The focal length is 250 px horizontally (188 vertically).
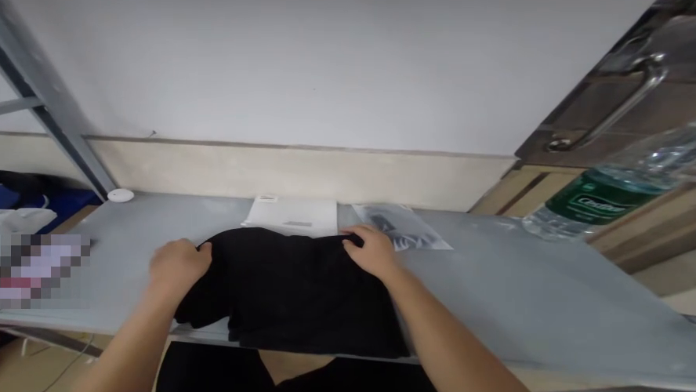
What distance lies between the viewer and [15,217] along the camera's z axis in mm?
329

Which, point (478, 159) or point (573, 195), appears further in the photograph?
point (478, 159)

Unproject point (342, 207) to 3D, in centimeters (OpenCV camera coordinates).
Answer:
(-1.8, 3.8, 62.7)

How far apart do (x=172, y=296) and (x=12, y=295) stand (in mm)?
354

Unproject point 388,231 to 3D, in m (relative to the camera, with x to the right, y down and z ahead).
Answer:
(0.074, 0.093, 0.519)

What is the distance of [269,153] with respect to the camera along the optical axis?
55.4cm

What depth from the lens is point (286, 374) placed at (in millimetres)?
529

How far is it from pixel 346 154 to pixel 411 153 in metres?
0.15

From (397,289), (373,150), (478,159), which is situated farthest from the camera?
(478,159)

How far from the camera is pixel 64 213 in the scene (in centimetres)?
42.9

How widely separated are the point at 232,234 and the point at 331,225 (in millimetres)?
211

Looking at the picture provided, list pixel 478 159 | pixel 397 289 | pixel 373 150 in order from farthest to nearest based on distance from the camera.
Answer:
pixel 478 159 → pixel 373 150 → pixel 397 289

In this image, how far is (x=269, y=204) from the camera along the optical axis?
0.57m

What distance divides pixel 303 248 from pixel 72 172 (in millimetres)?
594

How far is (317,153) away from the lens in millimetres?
584

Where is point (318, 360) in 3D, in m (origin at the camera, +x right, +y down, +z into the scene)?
(-0.065, 0.495, 0.534)

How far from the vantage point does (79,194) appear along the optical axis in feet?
1.63

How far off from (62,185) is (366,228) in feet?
2.38

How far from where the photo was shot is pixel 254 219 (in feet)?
1.66

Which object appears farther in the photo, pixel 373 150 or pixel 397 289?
pixel 373 150

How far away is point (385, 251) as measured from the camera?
438 millimetres

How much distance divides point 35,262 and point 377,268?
60.3 cm
